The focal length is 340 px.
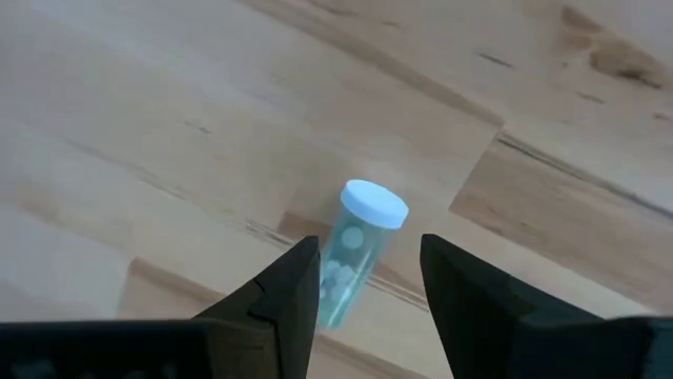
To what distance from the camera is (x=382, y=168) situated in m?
0.146

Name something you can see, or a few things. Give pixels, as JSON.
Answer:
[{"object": "clear blue-capped vial", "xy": [352, 251]}]

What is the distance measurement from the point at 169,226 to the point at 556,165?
174 millimetres

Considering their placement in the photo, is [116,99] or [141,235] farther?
[141,235]

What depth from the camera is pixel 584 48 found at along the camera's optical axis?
0.129 m

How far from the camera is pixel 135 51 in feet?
0.430

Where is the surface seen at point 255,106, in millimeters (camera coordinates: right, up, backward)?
(-36, 33, -137)

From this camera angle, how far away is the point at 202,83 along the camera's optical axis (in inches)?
5.31

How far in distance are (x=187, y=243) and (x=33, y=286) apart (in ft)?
0.284

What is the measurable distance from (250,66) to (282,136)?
2.9cm

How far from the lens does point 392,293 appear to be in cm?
16.7

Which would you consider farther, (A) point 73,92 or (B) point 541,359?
(A) point 73,92

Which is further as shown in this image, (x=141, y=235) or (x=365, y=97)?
(x=141, y=235)

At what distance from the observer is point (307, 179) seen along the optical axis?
148 mm

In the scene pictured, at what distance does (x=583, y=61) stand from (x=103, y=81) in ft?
0.621

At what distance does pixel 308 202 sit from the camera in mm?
151

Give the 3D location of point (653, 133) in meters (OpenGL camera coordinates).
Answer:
(0.128, 0.023, -0.139)

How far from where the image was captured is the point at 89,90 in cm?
13.7
